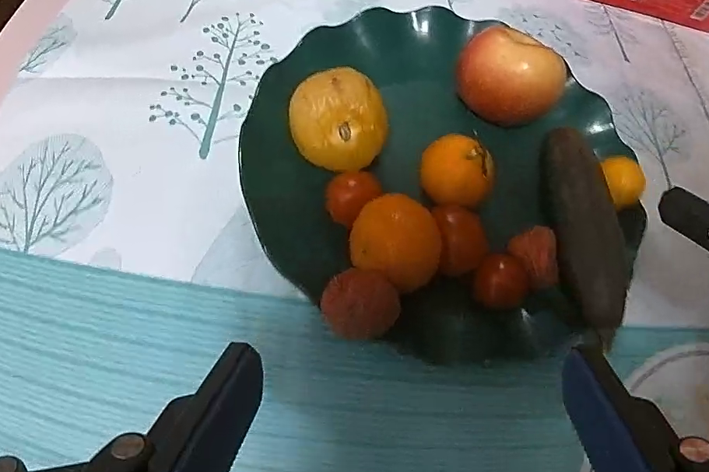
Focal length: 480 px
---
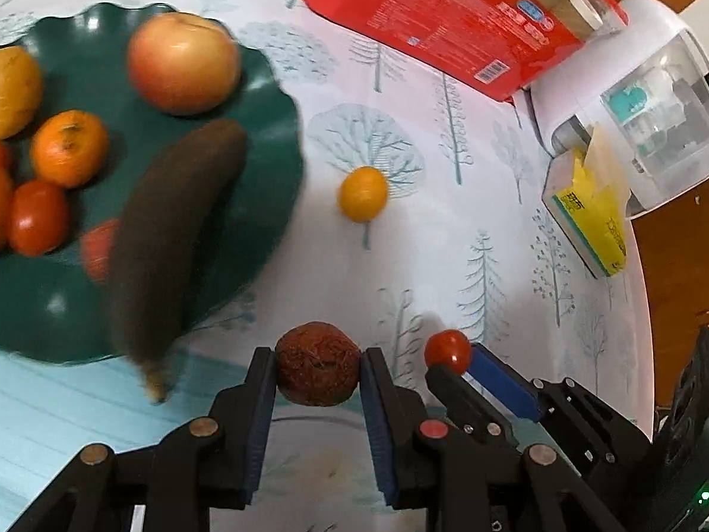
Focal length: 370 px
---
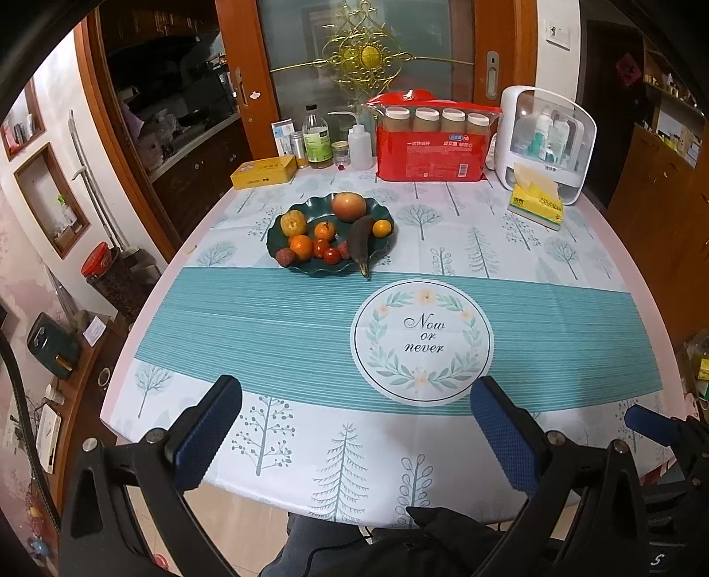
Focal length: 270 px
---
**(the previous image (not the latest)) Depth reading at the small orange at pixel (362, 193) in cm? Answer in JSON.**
{"value_cm": 21.3}

